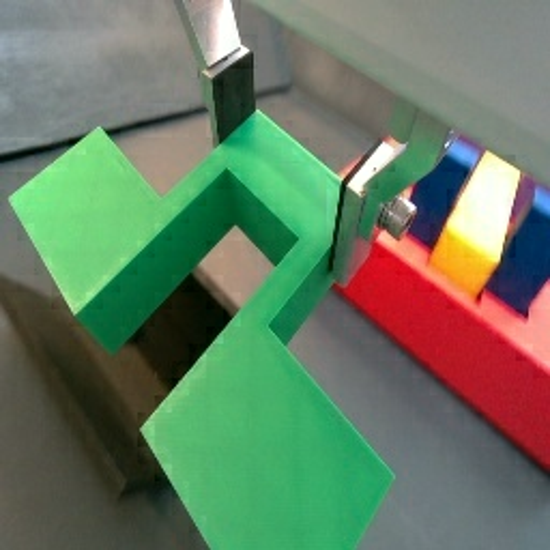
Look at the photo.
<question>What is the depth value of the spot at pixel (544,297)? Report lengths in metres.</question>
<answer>0.262</answer>
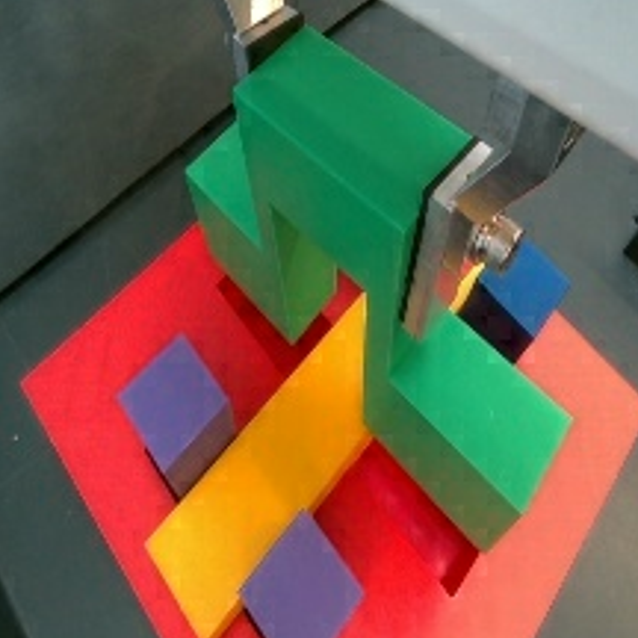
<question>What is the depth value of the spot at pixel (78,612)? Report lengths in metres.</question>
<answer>0.241</answer>
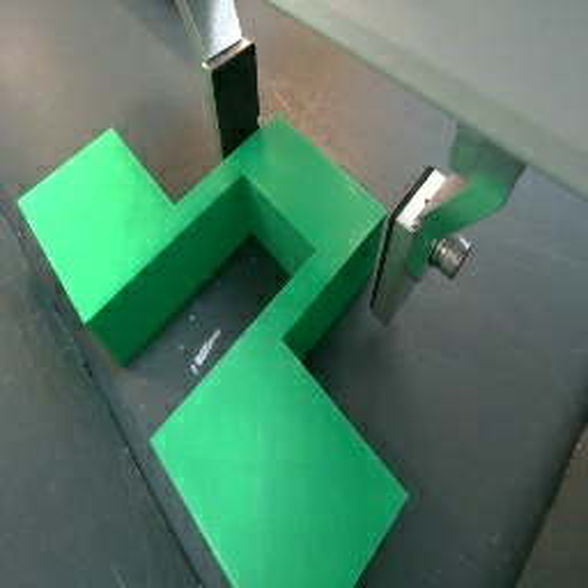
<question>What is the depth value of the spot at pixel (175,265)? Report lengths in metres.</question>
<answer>0.141</answer>
